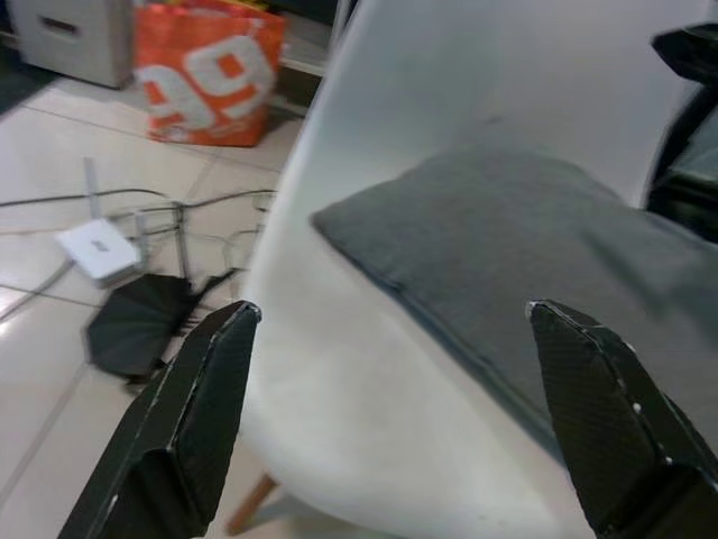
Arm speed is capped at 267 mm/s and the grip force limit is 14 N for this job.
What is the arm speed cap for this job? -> 267 mm/s
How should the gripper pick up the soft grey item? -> Pinch an edge gently and lift slowly.
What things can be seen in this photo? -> A white chair with a grey cushion, an orange bag, a small white box with antennas, dark cables and a black object on a tiled floor.
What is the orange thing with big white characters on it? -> It is a bag standing on the floor.
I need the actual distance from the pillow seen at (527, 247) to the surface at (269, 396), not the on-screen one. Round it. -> Around 26 cm.
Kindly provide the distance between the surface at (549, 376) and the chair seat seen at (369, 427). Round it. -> Around 30 cm.
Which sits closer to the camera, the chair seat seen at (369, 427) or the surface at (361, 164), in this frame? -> The chair seat seen at (369, 427).
